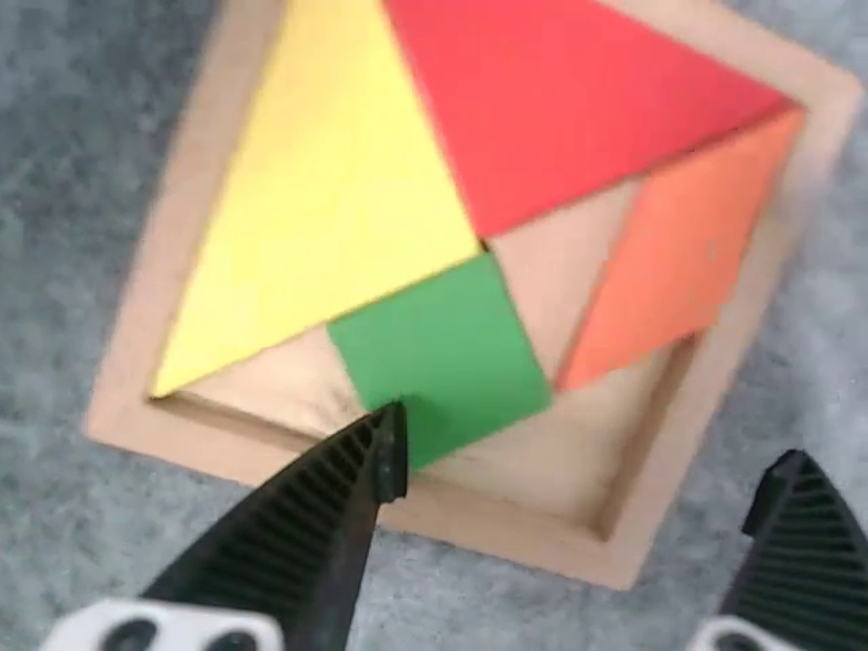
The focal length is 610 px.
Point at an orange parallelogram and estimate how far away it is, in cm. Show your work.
Position in the image: (678, 231)
Edges: (625, 223), (737, 277)
Size in the image = sqrt((737 - 625)**2 + (277 - 223)**2) = 124 px
Physical size ~ 2.9 cm
Distance from the camera = focal length * physical size / size in the image = 610 * 2.9 / 124 = 14.3 cm
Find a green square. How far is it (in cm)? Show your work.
Position in the image: (441, 358)
Edges: (361, 402), (522, 328)
Size in the image = sqrt((522 - 361)**2 + (402 - 328)**2) = 177 px
Physical size ~ 3.9 cm
Distance from the camera = focal length * physical size / size in the image = 610 * 3.9 / 177 = 13.4 cm
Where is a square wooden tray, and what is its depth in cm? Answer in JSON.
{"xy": [187, 204], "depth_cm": 12.4}
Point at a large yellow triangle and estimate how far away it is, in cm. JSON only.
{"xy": [327, 204], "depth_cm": 12.8}
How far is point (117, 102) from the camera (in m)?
0.127
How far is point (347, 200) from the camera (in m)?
0.128
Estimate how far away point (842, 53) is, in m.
0.147
